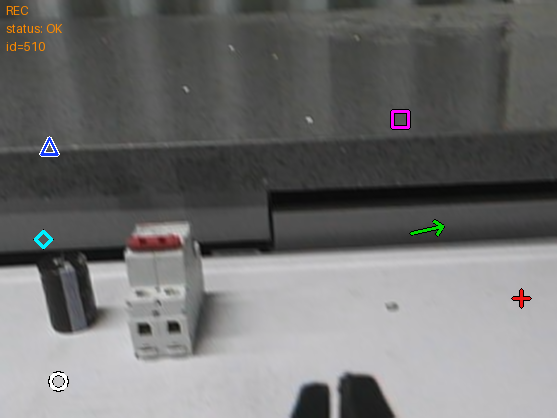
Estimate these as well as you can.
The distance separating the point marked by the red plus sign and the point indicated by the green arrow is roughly 10.1 centimetres.
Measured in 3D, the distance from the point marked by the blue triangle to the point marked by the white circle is 18.4 centimetres.
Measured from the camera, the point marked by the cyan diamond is 58.9 centimetres away.
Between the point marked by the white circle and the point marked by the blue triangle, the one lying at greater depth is the point marked by the blue triangle.
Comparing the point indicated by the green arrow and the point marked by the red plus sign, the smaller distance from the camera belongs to the point marked by the red plus sign.
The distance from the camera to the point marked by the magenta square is 57.6 centimetres.
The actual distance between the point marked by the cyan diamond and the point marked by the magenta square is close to 29.1 centimetres.
